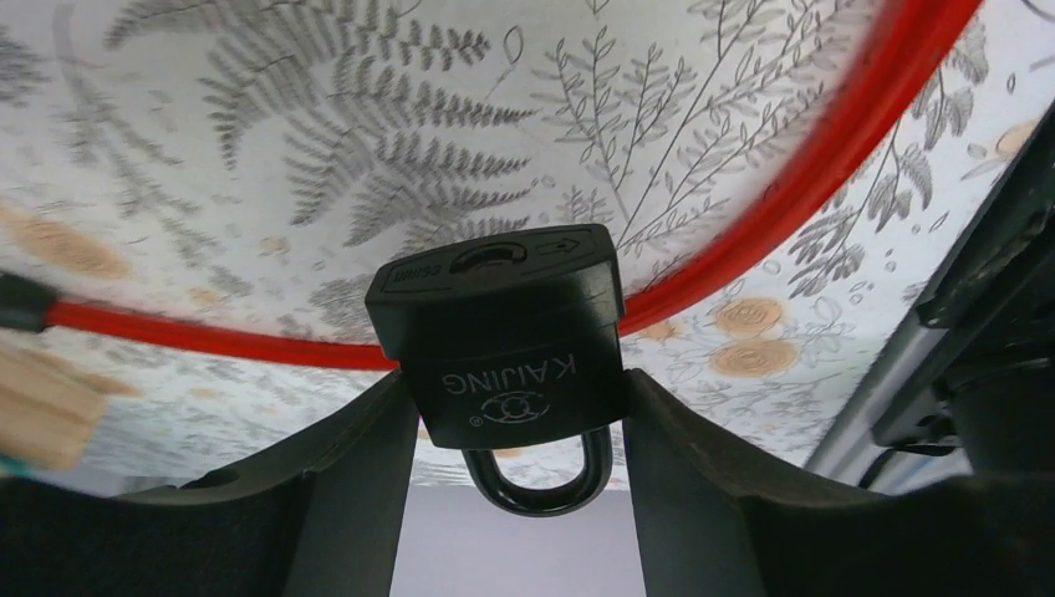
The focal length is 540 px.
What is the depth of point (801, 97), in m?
0.14
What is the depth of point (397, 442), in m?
0.12
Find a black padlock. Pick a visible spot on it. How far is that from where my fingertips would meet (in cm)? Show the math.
Where the fingertips would meet: pixel (522, 371), depth ≈ 14.9 cm
Black padlock: pixel (495, 307), depth ≈ 11.1 cm
Forward = object depth - fingertip depth = 11.1 - 14.9 = -3.8 cm
Right of the fingertips ≈ -0.5 cm
Down from the fingertips ≈ -1.8 cm
Total distance = sqrt(forward^2 + right^2 + down^2) = sqrt((-3.8)^2 + (-0.5)^2 + (-1.8)^2) = 4.2 cm
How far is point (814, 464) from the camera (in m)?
0.37
